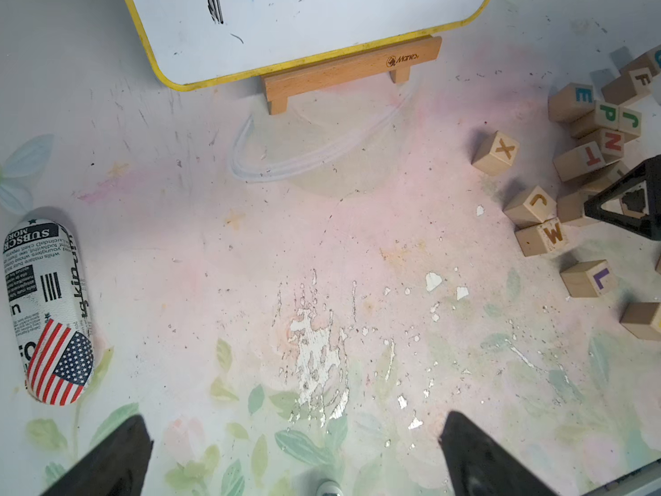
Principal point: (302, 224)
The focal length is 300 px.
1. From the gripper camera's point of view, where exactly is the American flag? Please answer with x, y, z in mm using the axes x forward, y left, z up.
[265, 206, -95]
